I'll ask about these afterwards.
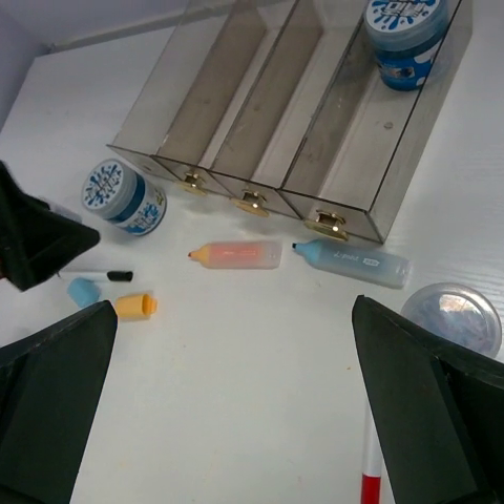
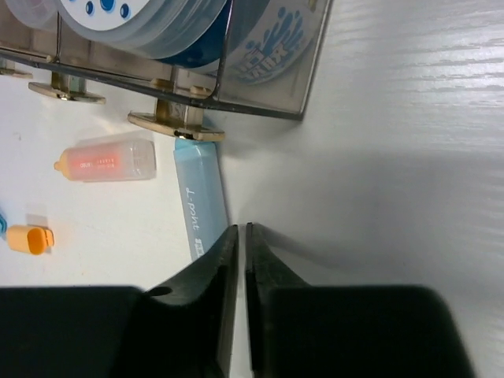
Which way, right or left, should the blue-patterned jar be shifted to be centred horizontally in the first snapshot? Left.
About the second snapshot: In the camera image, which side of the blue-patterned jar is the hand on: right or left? Right.
